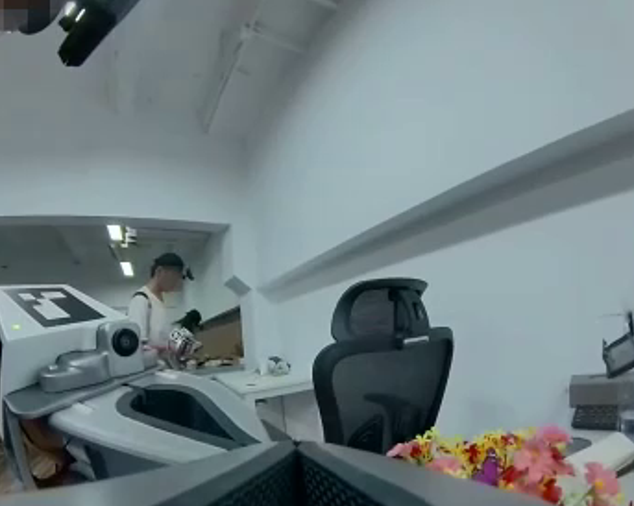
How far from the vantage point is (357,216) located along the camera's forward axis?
137.7 cm

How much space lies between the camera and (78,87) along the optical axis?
1.983 metres

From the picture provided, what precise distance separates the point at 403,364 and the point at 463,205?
26.66 inches

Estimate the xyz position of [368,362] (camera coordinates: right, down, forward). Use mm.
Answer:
(128, 262, 635)

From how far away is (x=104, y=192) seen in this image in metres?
2.070

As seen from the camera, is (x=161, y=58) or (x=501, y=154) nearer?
(x=501, y=154)

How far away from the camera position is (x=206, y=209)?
8.258 ft

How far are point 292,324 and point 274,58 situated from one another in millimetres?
2083

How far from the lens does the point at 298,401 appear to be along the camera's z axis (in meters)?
1.954

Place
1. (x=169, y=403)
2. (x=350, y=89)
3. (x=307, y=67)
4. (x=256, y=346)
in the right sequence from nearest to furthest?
(x=169, y=403)
(x=350, y=89)
(x=307, y=67)
(x=256, y=346)

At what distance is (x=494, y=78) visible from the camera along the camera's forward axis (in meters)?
0.816

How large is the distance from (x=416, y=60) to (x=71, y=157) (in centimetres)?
270.1

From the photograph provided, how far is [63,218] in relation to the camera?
1.891 m

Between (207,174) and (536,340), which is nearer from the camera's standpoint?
(536,340)

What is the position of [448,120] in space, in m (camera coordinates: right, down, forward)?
(0.482, -0.499, 0.975)

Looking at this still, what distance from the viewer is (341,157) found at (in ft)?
4.973

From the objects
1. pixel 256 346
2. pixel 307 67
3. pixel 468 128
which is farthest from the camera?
pixel 256 346

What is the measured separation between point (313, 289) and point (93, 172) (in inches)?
85.28

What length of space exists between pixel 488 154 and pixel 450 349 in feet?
2.168

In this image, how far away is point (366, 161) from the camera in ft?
4.419

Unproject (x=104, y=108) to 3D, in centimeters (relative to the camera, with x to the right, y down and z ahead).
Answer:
(-199.8, -149.2, 221.4)

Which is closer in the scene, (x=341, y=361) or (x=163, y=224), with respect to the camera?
(x=341, y=361)

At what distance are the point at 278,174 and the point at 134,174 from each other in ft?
4.372
